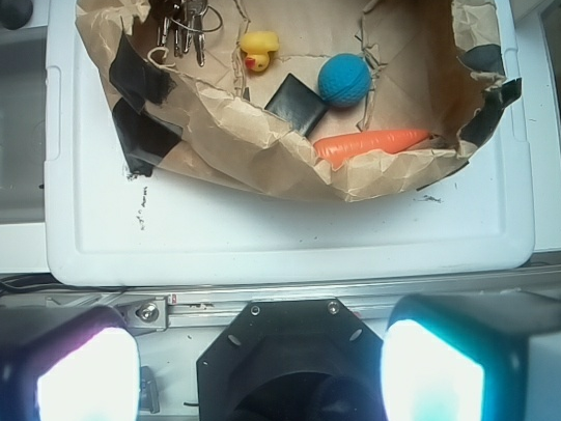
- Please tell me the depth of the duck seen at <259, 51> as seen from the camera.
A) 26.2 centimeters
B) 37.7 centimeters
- A
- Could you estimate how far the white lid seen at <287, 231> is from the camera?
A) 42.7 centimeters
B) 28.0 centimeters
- B
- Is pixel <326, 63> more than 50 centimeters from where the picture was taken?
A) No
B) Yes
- A
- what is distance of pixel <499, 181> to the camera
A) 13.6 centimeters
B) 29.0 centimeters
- B
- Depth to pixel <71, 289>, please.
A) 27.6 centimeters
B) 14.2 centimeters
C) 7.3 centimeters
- A
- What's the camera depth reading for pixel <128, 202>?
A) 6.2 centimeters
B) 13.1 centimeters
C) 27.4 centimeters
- C
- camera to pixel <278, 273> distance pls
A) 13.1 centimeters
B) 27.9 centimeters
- B
